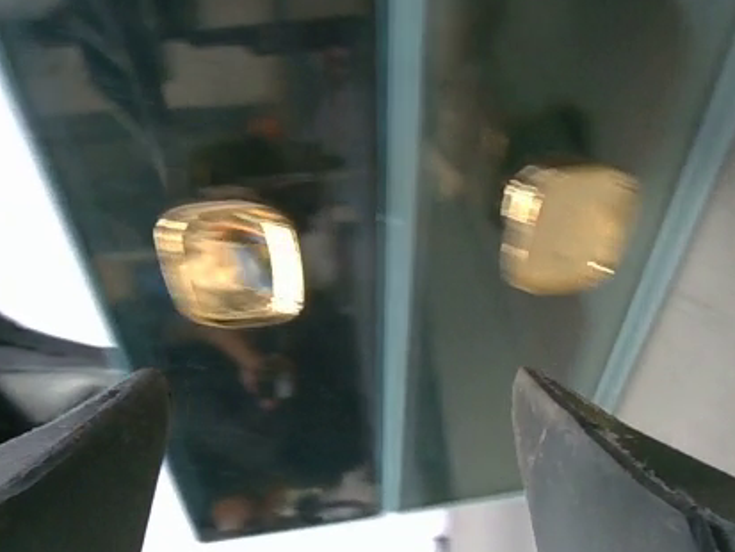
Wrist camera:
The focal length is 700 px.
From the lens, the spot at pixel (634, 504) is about 8.7cm away.
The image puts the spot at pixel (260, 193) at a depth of 16.3cm.
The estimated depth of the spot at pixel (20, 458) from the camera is 9.2cm.
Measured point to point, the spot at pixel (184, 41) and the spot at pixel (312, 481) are 17.7cm apart.
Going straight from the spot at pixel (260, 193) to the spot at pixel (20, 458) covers 8.7cm.
